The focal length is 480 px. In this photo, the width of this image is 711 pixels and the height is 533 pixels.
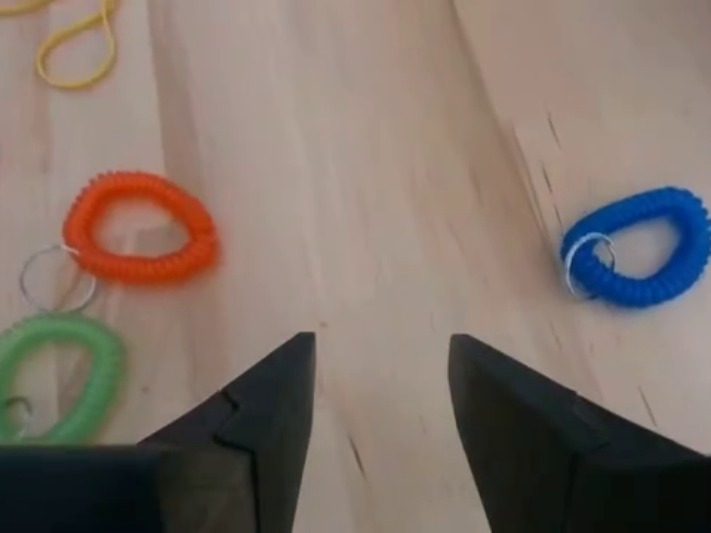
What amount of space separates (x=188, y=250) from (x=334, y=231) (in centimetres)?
5.4

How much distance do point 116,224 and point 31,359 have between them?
5.7 cm

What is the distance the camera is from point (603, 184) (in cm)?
19.2

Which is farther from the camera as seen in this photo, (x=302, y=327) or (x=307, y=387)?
(x=302, y=327)

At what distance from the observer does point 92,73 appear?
207 mm

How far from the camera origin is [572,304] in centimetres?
17.6

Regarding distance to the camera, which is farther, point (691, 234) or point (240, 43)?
point (240, 43)

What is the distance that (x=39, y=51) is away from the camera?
0.690ft

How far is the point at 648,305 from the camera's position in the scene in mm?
170

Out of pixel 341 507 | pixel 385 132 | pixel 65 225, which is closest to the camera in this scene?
pixel 341 507

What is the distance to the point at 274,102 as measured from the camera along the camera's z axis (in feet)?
0.664

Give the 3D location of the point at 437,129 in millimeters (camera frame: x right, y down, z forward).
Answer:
(34, -56, 199)

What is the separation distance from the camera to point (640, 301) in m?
0.168

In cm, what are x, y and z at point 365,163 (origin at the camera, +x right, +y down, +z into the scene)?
(0.4, -4.1, 19.3)

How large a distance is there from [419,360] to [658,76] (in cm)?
16.3

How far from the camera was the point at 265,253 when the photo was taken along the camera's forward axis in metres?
0.181

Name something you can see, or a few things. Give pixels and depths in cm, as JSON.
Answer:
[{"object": "orange coil", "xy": [142, 246], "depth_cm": 18.1}]

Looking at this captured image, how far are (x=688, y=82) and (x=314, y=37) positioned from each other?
0.535ft
